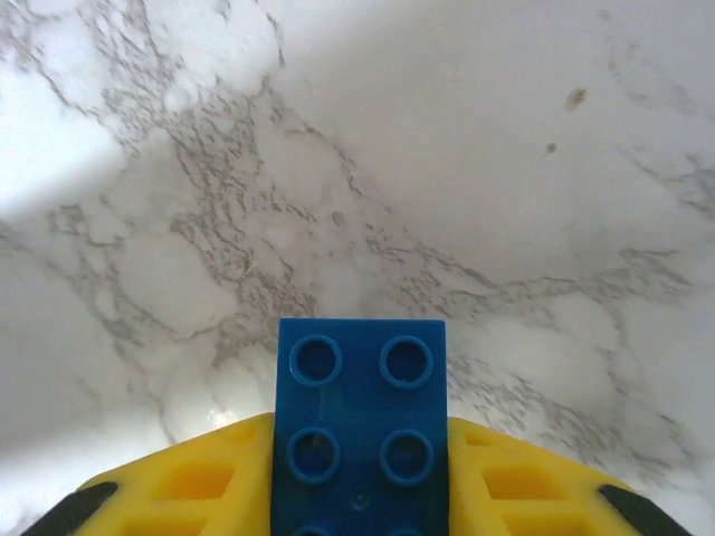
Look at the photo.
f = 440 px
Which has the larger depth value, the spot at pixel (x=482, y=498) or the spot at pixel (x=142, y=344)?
I'd go with the spot at pixel (x=142, y=344).
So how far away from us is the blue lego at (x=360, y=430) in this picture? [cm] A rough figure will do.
Depth: 8 centimeters.
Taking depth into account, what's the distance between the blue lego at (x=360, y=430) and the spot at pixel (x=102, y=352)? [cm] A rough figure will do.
It's about 9 centimeters.
